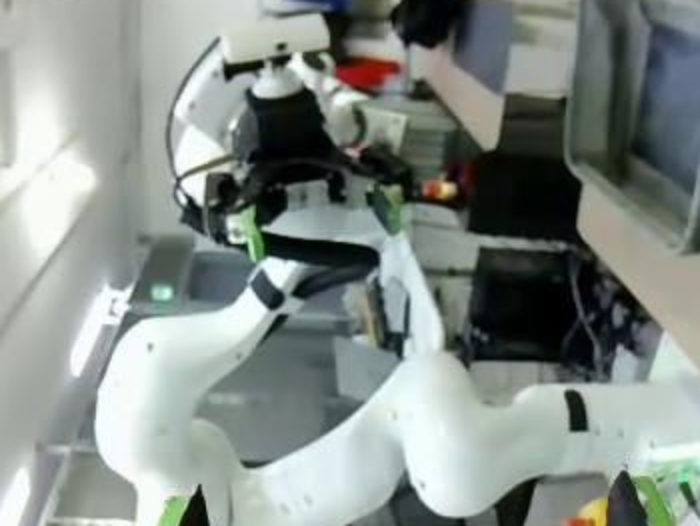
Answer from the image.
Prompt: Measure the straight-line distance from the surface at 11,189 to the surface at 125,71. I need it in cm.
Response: ~223.1 cm

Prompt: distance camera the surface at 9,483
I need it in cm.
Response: ~312.4 cm

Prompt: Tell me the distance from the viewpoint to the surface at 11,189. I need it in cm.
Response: ~328.0 cm

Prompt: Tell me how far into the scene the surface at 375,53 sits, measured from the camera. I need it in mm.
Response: ~5850 mm

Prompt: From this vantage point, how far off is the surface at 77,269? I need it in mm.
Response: ~4333 mm

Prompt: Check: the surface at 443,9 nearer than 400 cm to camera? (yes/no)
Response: Yes

